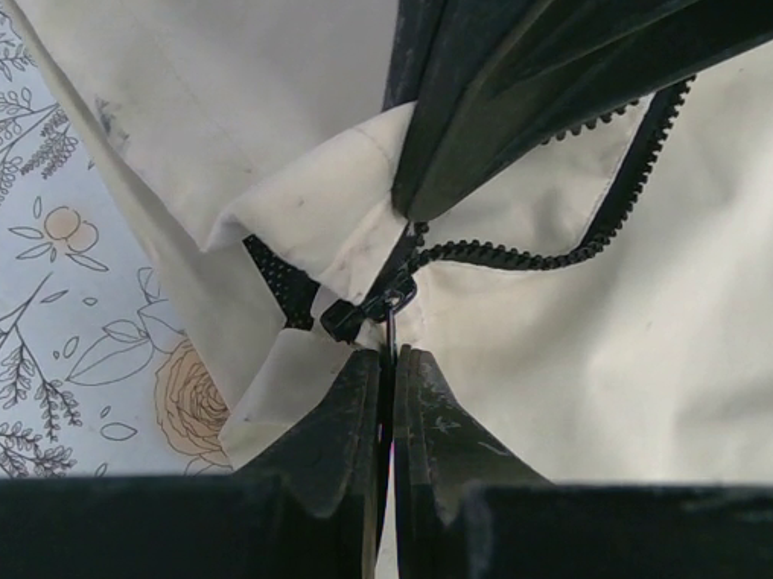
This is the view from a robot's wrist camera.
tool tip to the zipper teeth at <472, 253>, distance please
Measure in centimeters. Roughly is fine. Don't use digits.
Four centimetres
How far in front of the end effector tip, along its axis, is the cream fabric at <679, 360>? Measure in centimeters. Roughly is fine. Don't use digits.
Two centimetres
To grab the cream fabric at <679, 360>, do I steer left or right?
Right
